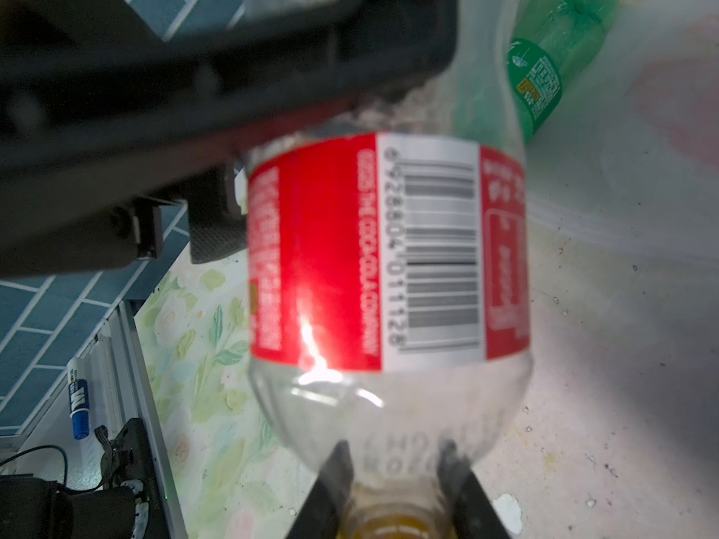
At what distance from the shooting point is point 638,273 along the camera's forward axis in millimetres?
170

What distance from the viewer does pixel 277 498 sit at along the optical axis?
259mm

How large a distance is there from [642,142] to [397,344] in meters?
0.249

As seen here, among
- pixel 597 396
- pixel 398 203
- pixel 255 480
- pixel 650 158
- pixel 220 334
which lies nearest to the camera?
pixel 398 203

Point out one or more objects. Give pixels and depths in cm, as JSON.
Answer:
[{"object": "red-labelled bottle", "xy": [387, 252], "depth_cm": 6.1}]

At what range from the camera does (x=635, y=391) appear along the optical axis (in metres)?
0.154

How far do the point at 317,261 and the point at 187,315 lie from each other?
0.421 meters

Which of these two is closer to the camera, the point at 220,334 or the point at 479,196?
the point at 479,196

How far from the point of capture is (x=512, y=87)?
195mm

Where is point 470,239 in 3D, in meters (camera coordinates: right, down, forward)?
(0.024, -0.006, 0.063)

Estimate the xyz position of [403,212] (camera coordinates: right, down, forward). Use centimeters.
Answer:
(0.9, -1.1, 6.1)

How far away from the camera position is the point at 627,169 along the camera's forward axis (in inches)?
7.60

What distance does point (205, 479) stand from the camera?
31.0cm

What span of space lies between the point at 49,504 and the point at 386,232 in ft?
1.316

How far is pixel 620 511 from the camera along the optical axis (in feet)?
0.465

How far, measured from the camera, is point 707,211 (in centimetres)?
16.2

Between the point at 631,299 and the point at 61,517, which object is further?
the point at 61,517

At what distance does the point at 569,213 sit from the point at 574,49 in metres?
0.107
